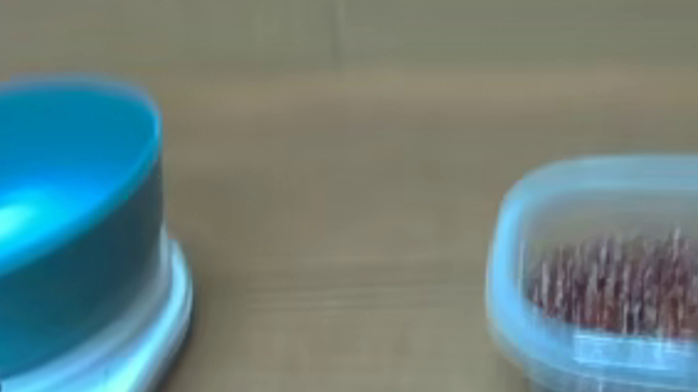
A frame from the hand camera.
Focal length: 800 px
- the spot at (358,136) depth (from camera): 53 centimeters
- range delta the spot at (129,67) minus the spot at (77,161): 28 centimeters
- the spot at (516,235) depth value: 31 centimeters
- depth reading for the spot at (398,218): 45 centimeters
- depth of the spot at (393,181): 48 centimeters
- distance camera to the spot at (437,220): 44 centimeters
